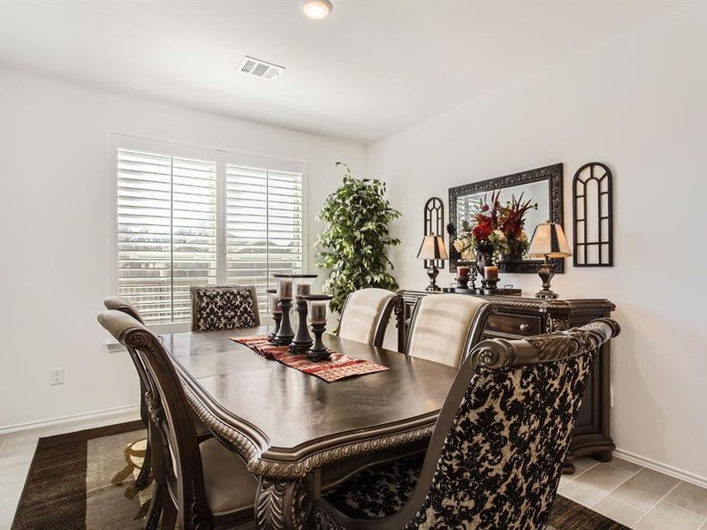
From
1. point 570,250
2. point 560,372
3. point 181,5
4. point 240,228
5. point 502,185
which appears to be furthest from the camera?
point 240,228

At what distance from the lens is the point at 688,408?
2380 mm

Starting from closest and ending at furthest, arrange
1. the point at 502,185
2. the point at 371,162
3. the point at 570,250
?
1. the point at 570,250
2. the point at 502,185
3. the point at 371,162

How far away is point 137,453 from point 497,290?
268cm

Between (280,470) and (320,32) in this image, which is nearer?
(280,470)

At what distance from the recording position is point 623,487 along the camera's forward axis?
2.32 m

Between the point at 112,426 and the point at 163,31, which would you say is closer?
the point at 163,31

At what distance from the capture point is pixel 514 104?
3.37 m

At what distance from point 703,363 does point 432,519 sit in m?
2.27

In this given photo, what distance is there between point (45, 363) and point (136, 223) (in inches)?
50.8

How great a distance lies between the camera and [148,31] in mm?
2663

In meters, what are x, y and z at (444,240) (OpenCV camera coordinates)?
(0.85, -0.23, 3.95)

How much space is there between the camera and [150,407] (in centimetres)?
160

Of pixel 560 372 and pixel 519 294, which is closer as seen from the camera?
pixel 560 372

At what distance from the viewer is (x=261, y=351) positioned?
213 centimetres

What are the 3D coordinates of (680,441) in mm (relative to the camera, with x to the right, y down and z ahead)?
(1897, 1021, 2411)

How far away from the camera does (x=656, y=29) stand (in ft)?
8.26

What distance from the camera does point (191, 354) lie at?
214 cm

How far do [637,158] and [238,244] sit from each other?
3.34 metres

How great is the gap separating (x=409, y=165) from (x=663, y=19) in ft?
7.81

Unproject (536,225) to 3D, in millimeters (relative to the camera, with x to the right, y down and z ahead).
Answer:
(1341, -288, 3059)

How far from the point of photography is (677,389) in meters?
2.43

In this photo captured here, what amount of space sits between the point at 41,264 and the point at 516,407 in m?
3.70
